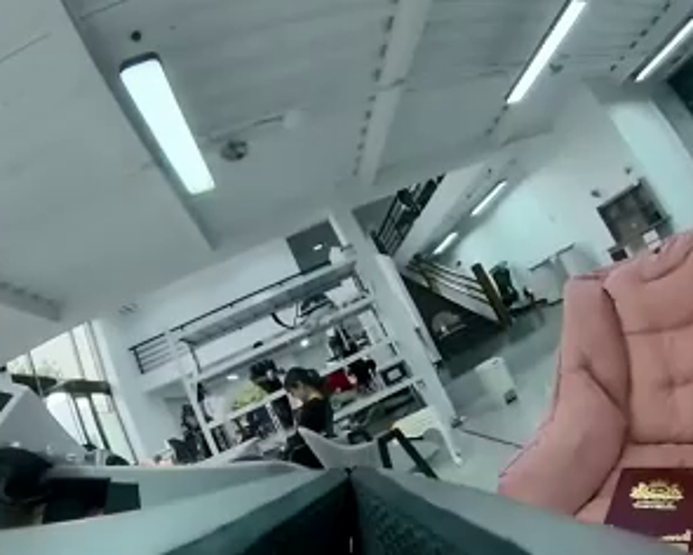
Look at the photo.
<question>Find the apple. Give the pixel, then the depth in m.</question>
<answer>I can't see the apple here.</answer>
<question>Does this frame include the book? (yes/no)</question>
<answer>yes</answer>
